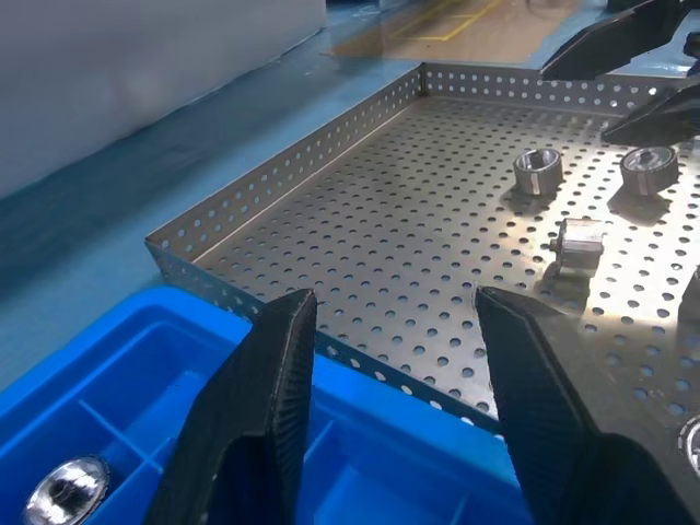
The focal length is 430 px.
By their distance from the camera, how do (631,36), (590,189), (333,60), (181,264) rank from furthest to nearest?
(333,60) > (590,189) > (181,264) > (631,36)

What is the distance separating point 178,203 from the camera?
1.345ft

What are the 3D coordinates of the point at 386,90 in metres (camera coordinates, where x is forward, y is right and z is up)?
(0.484, 0.042, 0.199)

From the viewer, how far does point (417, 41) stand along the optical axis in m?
0.73

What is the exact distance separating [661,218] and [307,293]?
0.30 metres

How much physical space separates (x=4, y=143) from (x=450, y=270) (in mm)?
476

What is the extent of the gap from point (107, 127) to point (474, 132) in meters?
0.44

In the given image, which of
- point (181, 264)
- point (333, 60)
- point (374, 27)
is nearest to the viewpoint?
point (181, 264)

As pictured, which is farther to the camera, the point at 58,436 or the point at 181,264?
the point at 181,264

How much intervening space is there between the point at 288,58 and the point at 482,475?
2.580ft

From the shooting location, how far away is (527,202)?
33.0cm

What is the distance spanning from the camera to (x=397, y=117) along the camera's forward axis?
1.645 ft

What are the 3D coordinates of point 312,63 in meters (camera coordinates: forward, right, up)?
(0.714, -0.064, 0.339)

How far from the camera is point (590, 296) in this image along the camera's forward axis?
24.8 centimetres

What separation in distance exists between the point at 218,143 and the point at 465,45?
1.405 ft

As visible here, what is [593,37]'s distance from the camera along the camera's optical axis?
22.3 cm

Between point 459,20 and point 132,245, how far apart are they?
0.74 metres

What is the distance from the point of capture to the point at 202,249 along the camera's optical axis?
13.53 inches

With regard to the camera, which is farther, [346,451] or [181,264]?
[181,264]

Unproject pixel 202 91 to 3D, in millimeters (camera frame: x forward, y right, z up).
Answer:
(643, -223, 264)

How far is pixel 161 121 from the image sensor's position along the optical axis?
1.974 feet

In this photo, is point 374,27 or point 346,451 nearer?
point 346,451

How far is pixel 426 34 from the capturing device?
758 millimetres
